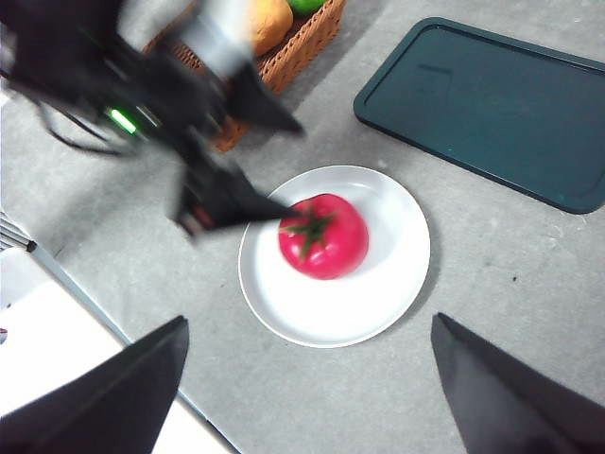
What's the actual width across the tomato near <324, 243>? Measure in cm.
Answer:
7.8 centimeters.
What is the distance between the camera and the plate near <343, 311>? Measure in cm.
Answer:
38.9 centimeters.
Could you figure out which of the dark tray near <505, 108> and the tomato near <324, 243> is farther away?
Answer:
The dark tray.
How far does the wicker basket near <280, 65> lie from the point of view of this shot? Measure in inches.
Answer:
18.1 inches.
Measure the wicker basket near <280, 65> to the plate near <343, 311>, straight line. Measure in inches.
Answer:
10.6 inches.
